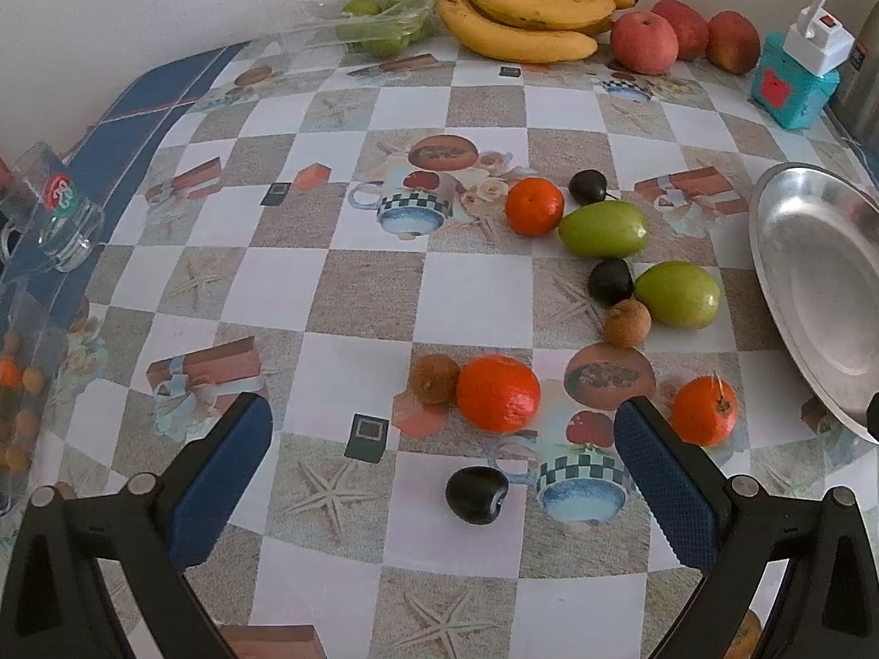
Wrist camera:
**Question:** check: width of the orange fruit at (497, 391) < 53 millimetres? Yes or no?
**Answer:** yes

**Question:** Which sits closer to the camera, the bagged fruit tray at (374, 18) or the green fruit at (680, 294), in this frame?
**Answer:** the green fruit

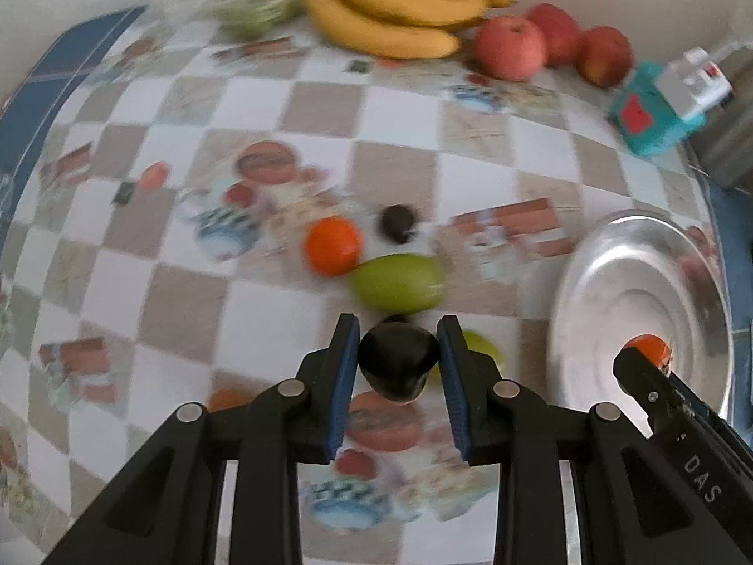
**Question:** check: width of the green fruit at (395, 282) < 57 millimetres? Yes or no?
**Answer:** yes

